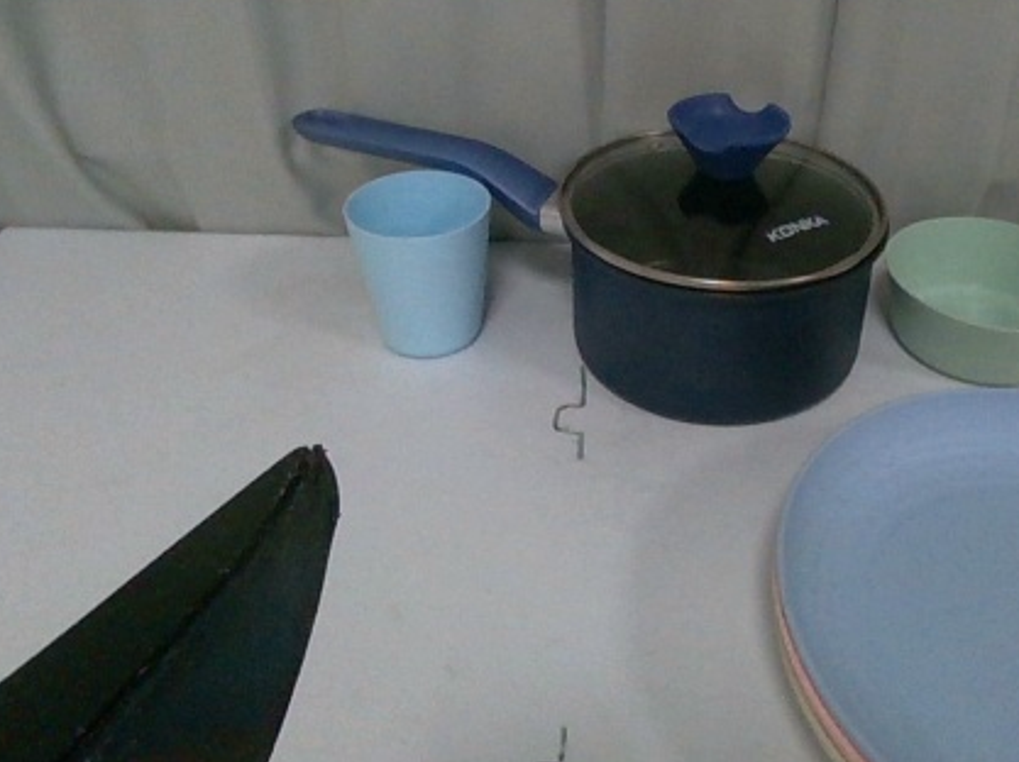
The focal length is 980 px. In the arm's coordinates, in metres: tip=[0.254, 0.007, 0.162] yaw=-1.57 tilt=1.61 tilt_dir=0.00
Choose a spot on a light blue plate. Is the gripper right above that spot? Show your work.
Light blue plate: at (959, 592)
Spot straight below the gripper: below the image
Offset right in the image ~ 0.138 m
Offset up in the image ~ 0.206 m
Image right, in the arm's axes = (cos(yaw), sin(yaw)) = (cos(-1.57), sin(-1.57)) = (0.001, -1.000)
Image up, in the arm's axes = (-sin(yaw), cos(yaw)) = (1.000, 0.001)
Move = offset right * image right + offset up * image up = 0.138 * (0.001, -1.000) + 0.206 * (1.000, 0.001) = (0.206, -0.138) m
New position = tip + move = (0.254, 0.007) + (0.206, -0.138) = (0.460, -0.131) m
Length of the move = sqrt(0.206**2 + (-0.138)**2) = 0.248 m
Lined up (within 0.02 m)? 0.248 >= 0.02, so no
